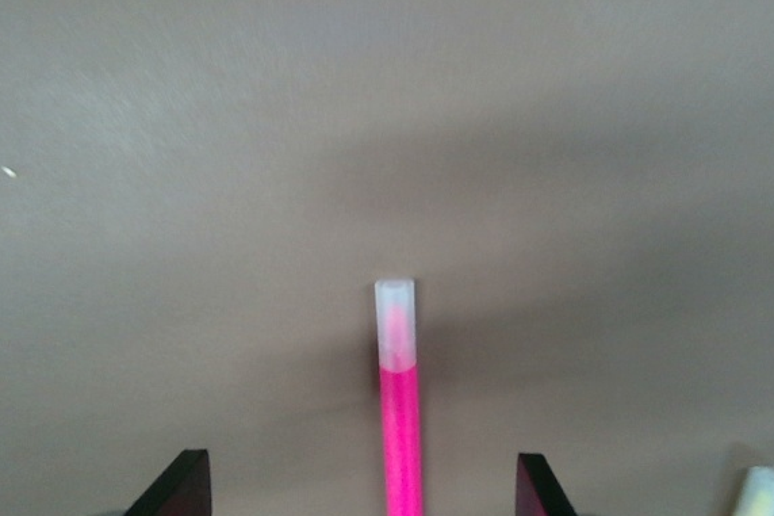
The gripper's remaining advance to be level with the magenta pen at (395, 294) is 5 centimeters.
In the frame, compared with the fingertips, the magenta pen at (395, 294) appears higher.
